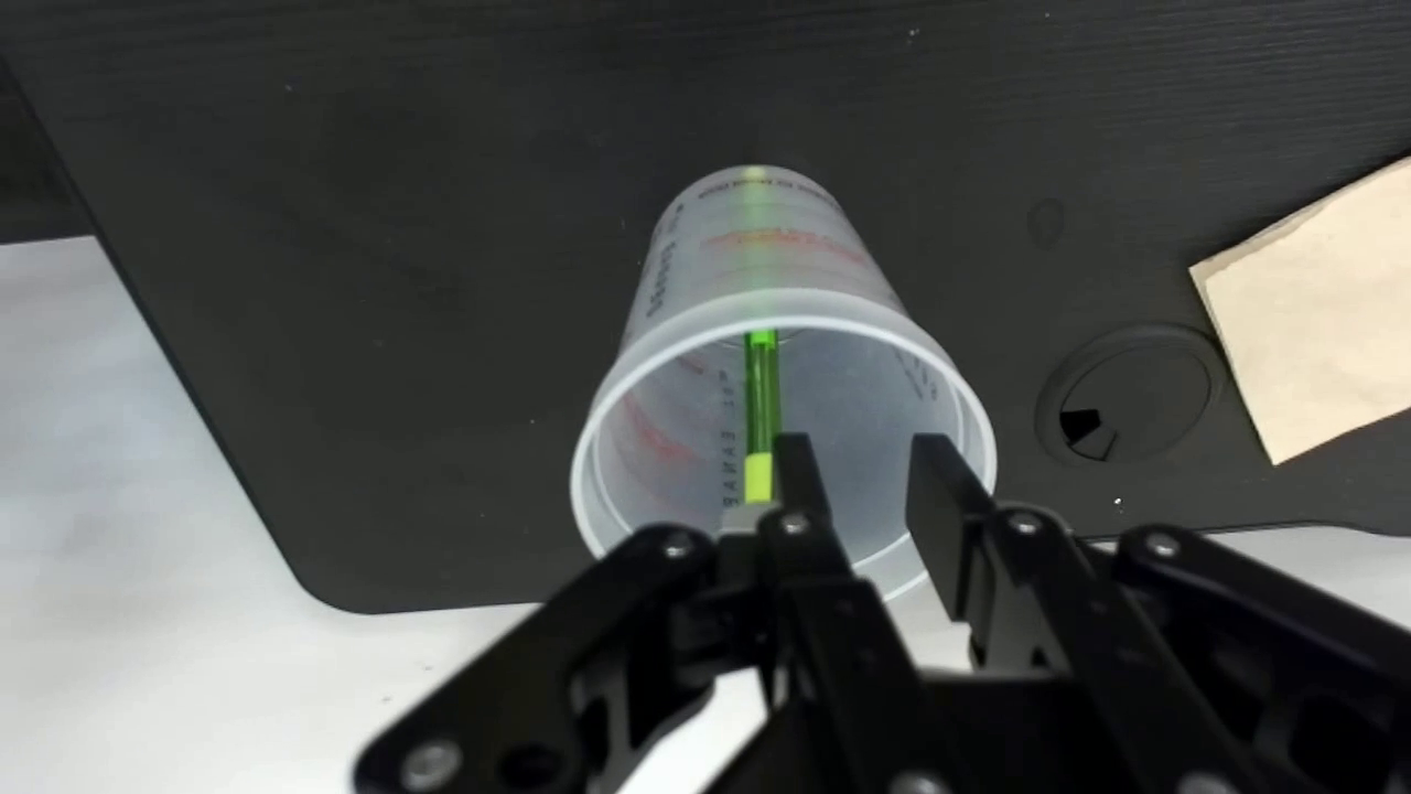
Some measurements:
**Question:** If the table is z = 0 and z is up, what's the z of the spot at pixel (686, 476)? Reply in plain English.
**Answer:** The spot at pixel (686, 476) is 2.8 inches above the table.

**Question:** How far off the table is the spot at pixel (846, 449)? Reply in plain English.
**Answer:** Measured up from the table, the spot at pixel (846, 449) is at 2.5 inches.

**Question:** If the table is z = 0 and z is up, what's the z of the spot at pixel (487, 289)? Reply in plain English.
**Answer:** Measured up from the table, the spot at pixel (487, 289) is at 0.0 inches.

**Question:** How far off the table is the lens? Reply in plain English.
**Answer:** The camera is 9.3 inches above the table.

